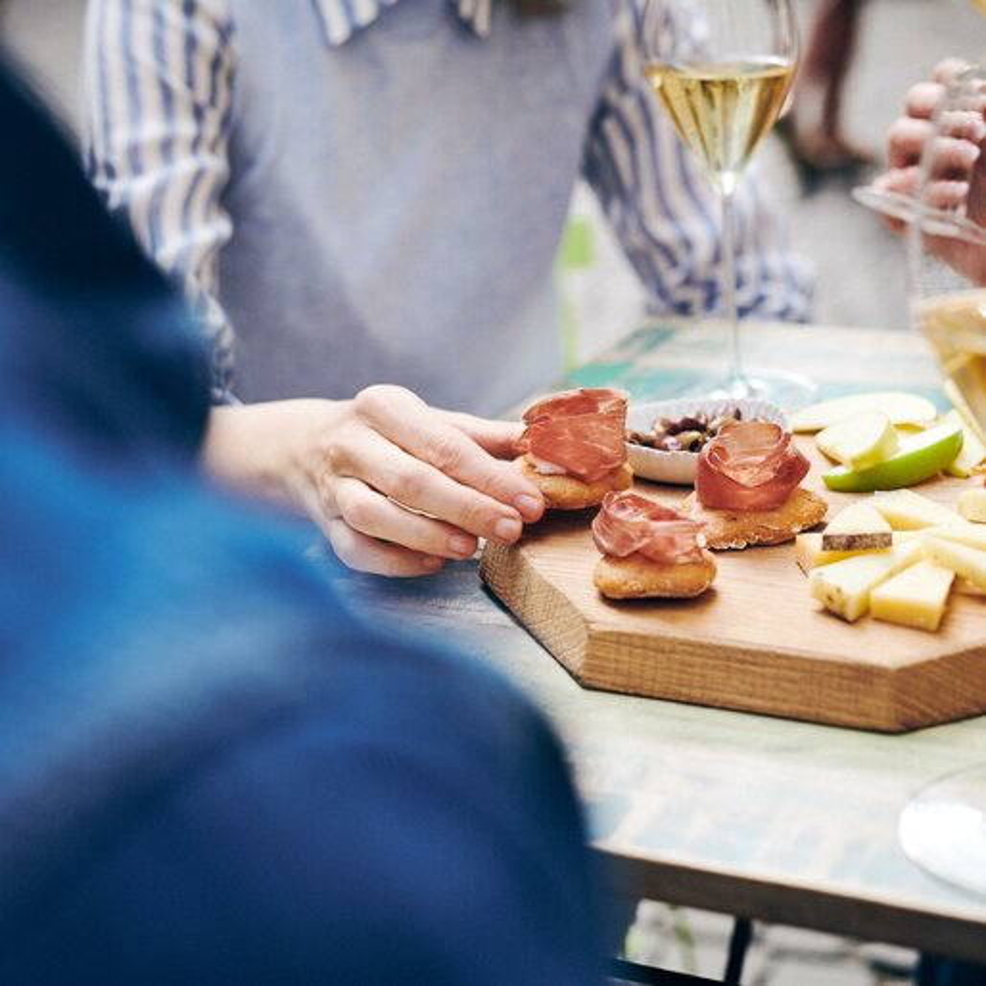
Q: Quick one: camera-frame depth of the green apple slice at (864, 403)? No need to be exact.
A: 119 cm
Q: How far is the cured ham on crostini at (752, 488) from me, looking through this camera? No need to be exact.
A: 99 cm
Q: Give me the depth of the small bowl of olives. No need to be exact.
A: 110 cm
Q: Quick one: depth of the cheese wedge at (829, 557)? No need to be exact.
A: 95 cm
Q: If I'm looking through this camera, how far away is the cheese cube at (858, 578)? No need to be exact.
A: 92 cm
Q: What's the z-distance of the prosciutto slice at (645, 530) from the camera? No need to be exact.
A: 94 cm
